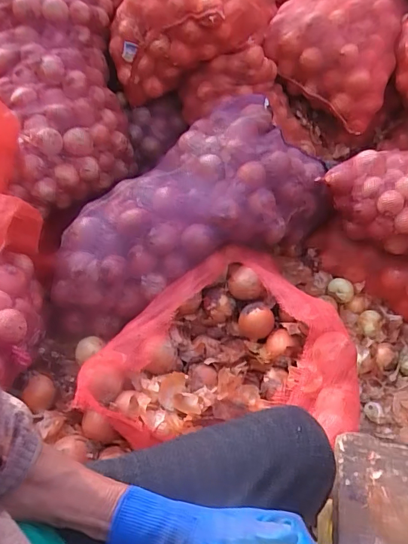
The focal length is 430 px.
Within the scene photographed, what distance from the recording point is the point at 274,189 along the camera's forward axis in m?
1.122

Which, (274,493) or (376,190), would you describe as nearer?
(274,493)

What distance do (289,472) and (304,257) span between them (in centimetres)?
97.2

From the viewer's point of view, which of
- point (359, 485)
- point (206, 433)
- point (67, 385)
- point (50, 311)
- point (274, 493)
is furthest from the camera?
point (50, 311)

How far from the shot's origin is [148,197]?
107.0 cm

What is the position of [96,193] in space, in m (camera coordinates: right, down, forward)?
(-0.301, -0.221, 1.212)

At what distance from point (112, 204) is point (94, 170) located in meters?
0.190

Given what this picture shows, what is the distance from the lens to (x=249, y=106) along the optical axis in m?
1.363

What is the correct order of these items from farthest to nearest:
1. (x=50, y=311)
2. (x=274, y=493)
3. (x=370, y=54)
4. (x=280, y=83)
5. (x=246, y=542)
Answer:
(x=370, y=54) > (x=280, y=83) > (x=50, y=311) > (x=274, y=493) > (x=246, y=542)

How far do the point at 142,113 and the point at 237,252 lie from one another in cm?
70.1

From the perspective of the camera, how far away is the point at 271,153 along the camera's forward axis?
3.841ft

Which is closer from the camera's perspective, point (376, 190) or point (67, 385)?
point (67, 385)

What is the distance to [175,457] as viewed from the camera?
471 mm

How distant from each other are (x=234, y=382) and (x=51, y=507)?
0.533m

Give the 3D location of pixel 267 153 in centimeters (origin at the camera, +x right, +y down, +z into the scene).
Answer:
(17.1, -31.9, 116.3)

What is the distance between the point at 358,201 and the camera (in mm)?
1102

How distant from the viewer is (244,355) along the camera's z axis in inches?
37.27

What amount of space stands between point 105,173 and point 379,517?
108.8cm

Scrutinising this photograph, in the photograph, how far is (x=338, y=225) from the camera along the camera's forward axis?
120.1cm

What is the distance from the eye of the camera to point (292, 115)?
1813mm

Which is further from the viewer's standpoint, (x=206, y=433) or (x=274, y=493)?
(x=206, y=433)

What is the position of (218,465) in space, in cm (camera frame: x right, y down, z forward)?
(1.5, 20.4, 45.7)

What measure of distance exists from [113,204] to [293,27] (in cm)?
189.9
